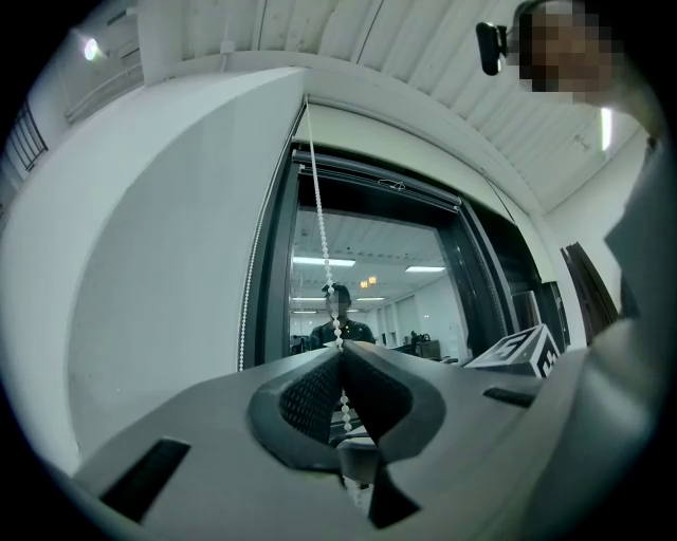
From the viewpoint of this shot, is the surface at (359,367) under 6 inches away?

Yep

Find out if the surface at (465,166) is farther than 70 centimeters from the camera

Yep

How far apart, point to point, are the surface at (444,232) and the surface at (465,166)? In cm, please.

My estimate is 84.5 centimeters.

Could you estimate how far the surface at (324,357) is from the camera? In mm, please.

About 87 millimeters from the camera.

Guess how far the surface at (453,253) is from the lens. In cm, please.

It's 68.4 centimeters away.

